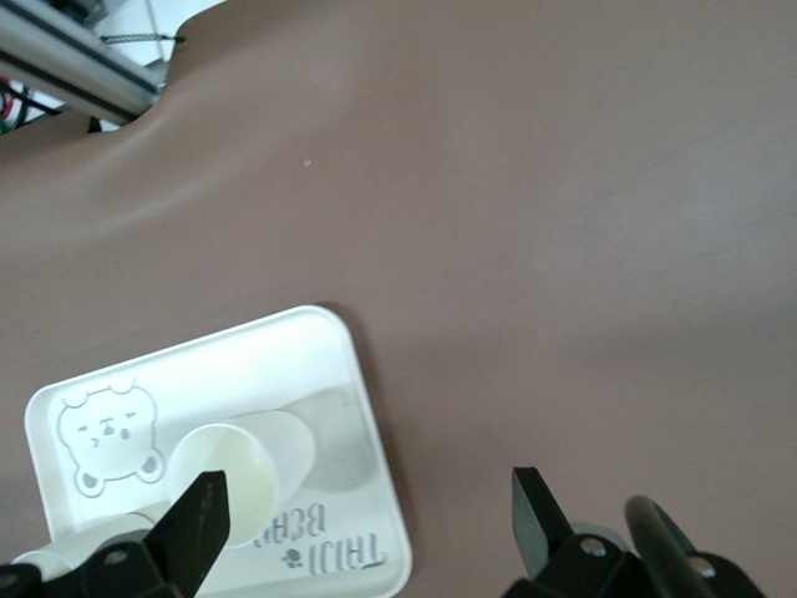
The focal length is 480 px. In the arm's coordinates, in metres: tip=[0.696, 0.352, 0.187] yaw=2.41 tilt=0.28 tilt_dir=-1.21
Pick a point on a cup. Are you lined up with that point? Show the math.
Cup: at (264, 451)
Where the gripper would land: (449, 387)
Error right in the image ≈ -0.104 m
Error up in the image ≈ -0.030 m
Image right, in the arm's axes = (cos(yaw), sin(yaw)) = (cos(2.41), sin(2.41)) = (-0.744, 0.668)
Image up, in the arm's axes = (-sin(yaw), cos(yaw)) = (-0.668, -0.744)
Move = error right × image right + error up × image up = -0.104 × (-0.744, 0.668) + (-0.030) × (-0.668, -0.744) = (0.097, -0.047) m
Goal = tip + move = (0.696, 0.352) + (0.097, -0.047) = (0.793, 0.305) m
Distance to move = √(0.097² + (-0.047)²) = 0.108 m
Lined up (within 0.02 m)? 0.108 ≥ 0.02, so no
